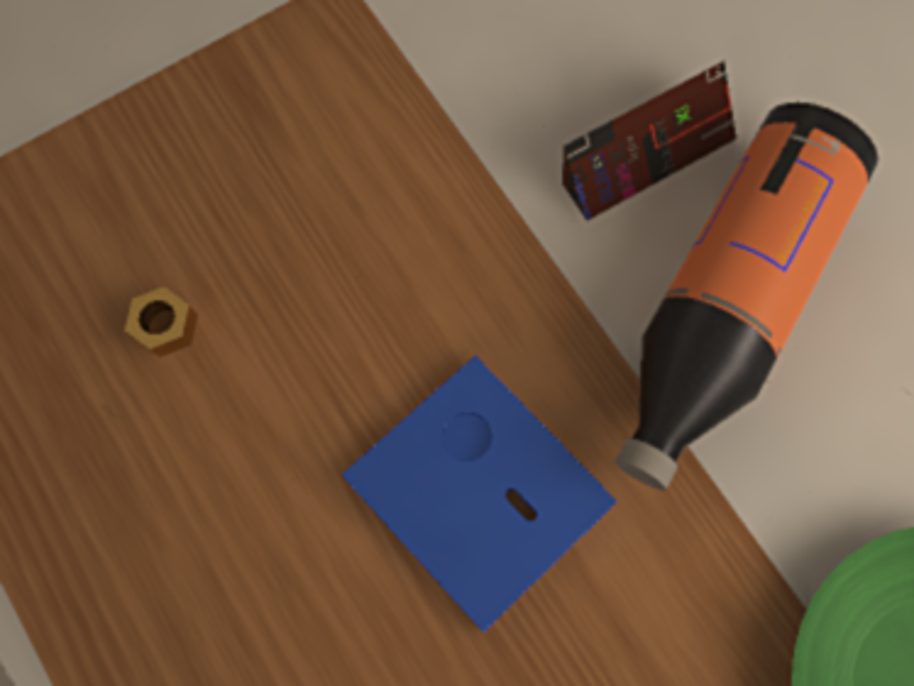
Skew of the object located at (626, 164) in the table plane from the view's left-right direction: 29°
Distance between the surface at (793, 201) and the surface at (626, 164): 10.7 centimetres
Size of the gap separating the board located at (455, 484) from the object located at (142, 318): 11.8 centimetres
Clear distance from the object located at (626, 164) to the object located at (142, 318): 22.6 centimetres
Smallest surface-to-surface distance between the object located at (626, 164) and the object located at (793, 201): 2.3 centimetres
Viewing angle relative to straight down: 18°
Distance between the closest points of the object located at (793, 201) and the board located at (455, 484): 1.7 centimetres
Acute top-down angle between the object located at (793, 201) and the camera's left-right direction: 59°
